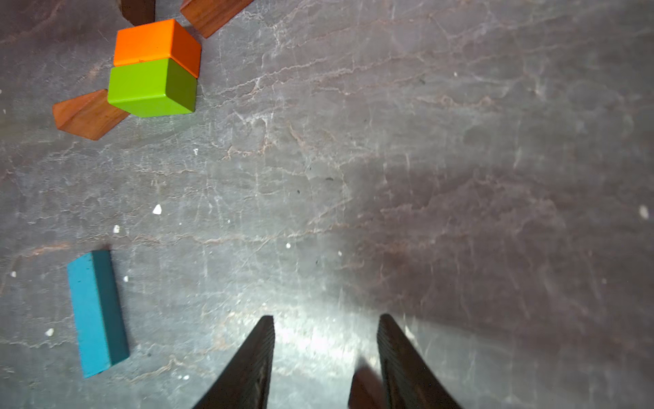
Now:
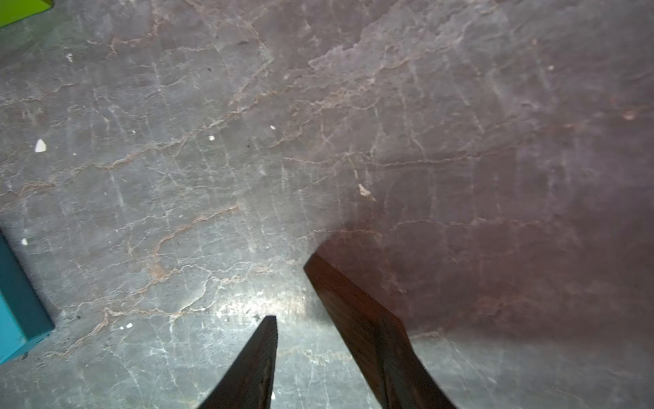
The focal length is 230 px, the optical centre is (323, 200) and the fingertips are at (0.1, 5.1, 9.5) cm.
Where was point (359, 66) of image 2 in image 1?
[424, 226]
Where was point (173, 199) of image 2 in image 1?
[246, 285]
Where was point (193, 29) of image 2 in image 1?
[293, 157]
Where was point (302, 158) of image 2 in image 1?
[359, 287]
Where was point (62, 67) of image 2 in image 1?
[188, 157]
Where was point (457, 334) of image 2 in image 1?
out of view
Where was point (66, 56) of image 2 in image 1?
[193, 150]
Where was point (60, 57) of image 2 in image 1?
[189, 149]
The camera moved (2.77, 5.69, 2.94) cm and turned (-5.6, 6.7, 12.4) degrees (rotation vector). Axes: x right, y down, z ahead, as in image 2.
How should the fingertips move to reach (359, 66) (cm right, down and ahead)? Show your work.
Same point in image 1: (424, 226)
Lens distortion: small, but non-square pixels can throw off triangulation
Estimated depth ~ 12.6 cm
Right of the camera ~ 2.0 cm
Down from the camera ~ -6.8 cm
From the fingertips = (right, down, depth) - fingertips = (2.0, -6.8, 12.6) - (0.1, 5.1, 9.5) = (1.9, -11.9, 3.1) cm
Is that point where the fingertips would close? no
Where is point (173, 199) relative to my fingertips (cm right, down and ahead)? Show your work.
Same point in image 1: (246, 285)
Lens distortion: small, but non-square pixels can throw off triangulation
Estimated depth ~ 14.3 cm
Right of the camera = (x - centre x) * depth / focal length = (173 - 323) * 14.3 / 230 = -9.3 cm
Down from the camera = (y - centre y) * depth / focal length = (199 - 200) * 14.3 / 230 = -0.1 cm
From the fingertips = (right, down, depth) - fingertips = (-9.3, -0.1, 14.3) - (0.1, 5.1, 9.5) = (-9.4, -5.2, 4.8) cm
Is that point where the fingertips would close? no
